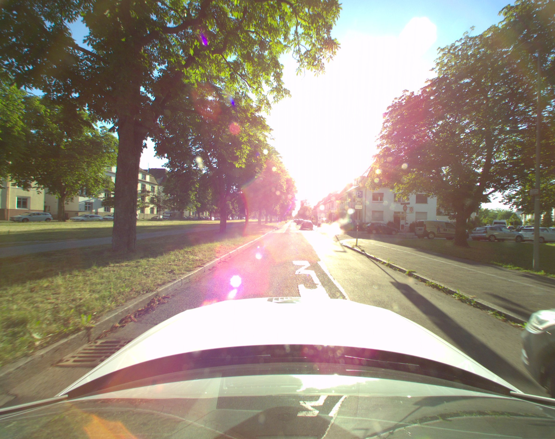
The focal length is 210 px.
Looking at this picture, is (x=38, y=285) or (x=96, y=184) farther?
(x=96, y=184)

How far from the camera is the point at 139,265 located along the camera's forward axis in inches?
225

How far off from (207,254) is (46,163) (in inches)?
1278

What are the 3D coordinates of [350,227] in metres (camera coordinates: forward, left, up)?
(30.21, -10.10, -1.32)

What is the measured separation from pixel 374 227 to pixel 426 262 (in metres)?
20.0

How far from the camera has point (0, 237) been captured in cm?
1126

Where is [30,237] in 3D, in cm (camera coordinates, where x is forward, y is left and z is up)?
(1147, 1388, -103)

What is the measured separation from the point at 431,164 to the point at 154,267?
13086 mm

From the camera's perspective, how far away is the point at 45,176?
24387mm

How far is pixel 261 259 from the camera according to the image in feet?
27.5

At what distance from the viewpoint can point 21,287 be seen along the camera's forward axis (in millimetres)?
3863

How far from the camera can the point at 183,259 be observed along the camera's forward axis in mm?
6618

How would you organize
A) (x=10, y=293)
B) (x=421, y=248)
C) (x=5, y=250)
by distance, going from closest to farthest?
(x=10, y=293), (x=5, y=250), (x=421, y=248)

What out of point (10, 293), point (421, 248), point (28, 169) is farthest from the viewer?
point (28, 169)

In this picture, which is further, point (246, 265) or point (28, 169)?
point (28, 169)

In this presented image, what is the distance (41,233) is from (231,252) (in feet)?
47.1

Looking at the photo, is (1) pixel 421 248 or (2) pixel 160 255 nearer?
(2) pixel 160 255

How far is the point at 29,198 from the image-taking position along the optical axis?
3451cm

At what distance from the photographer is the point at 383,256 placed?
901 centimetres

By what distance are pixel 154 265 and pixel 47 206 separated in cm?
5713

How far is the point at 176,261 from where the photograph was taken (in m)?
6.63

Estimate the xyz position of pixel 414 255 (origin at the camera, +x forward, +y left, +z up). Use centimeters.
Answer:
(930, -597, -166)

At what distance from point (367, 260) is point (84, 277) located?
8.66 m
